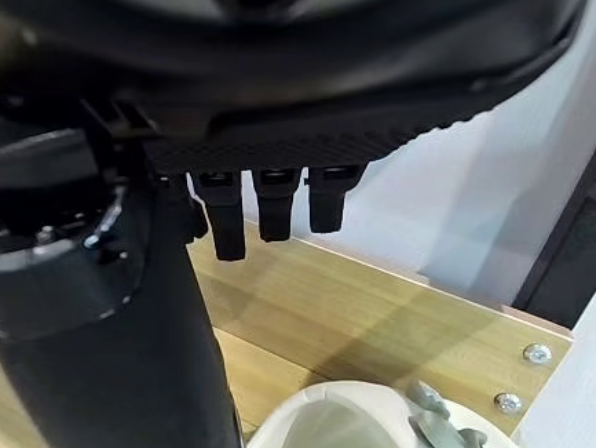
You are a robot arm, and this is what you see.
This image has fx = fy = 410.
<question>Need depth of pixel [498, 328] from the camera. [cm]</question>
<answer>approx. 23.2cm</answer>
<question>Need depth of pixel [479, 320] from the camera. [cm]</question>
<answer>approx. 23.4cm</answer>
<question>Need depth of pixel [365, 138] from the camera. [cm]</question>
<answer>approx. 7.0cm</answer>
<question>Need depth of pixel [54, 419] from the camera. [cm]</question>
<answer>approx. 6.0cm</answer>
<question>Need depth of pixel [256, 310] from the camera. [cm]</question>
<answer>approx. 28.1cm</answer>
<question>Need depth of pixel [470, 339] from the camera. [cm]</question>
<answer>approx. 23.7cm</answer>
